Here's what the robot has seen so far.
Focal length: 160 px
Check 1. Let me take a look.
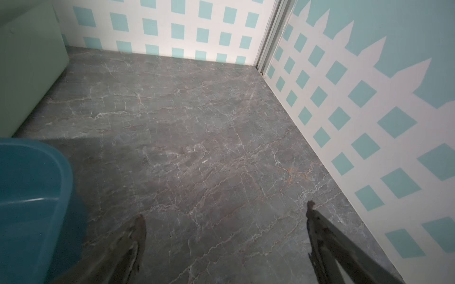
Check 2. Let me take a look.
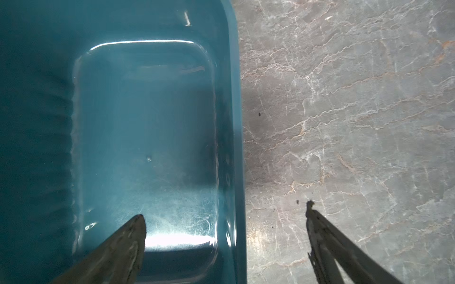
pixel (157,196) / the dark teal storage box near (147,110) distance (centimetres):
7.9
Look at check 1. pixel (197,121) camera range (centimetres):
26.3
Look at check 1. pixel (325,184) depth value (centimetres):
24.2
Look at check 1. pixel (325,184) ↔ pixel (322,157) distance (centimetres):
10.7
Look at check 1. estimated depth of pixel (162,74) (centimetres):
32.7
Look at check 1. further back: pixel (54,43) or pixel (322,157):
pixel (322,157)
